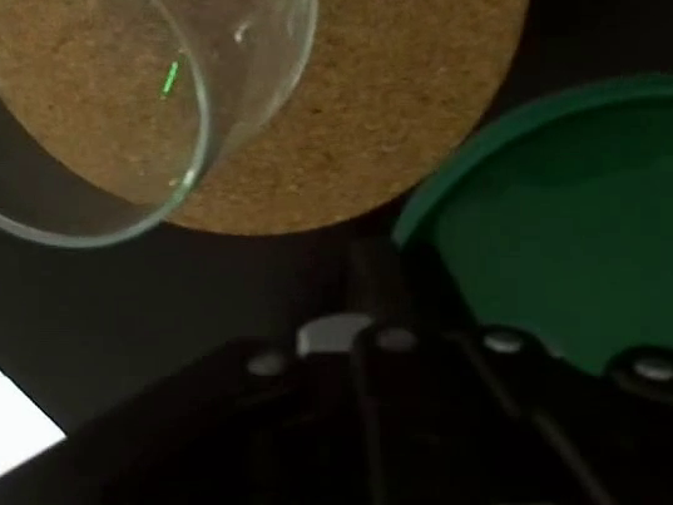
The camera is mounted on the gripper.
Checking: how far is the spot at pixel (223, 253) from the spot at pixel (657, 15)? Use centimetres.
Roughly 16.3 cm.
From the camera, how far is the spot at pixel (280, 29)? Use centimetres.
Close to 25.1 cm.
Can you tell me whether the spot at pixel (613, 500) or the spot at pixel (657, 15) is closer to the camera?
the spot at pixel (613, 500)
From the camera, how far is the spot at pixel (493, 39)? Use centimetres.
Depth: 27.7 cm.
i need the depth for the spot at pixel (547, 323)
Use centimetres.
It's 18.3 cm away.
